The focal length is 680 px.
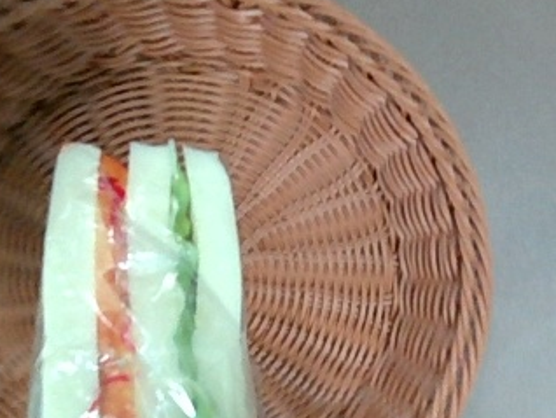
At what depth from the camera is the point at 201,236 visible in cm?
17.1

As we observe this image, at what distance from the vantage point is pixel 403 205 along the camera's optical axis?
33.2 centimetres

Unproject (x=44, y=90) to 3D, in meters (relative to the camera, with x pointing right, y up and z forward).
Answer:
(-0.112, 0.057, 0.344)

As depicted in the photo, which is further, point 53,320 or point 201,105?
point 201,105

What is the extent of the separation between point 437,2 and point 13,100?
0.699 feet

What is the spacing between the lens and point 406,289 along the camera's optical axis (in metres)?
0.34

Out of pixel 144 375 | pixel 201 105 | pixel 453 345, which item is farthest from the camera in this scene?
pixel 201 105

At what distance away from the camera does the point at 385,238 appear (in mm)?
344

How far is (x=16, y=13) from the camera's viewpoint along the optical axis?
30.4 centimetres

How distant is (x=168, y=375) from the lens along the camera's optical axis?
155 mm

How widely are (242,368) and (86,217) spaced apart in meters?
0.05

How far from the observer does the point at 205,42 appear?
0.33m

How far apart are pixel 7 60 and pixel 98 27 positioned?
0.04m

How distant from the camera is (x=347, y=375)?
351mm

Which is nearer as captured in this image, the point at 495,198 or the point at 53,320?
the point at 53,320

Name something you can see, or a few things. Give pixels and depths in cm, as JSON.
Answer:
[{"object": "basket", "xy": [355, 257], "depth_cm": 34.4}, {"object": "sandwich", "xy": [142, 345], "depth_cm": 15.8}]

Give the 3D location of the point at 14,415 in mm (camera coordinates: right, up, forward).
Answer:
(-136, -107, 359)

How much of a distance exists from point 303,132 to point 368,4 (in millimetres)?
73
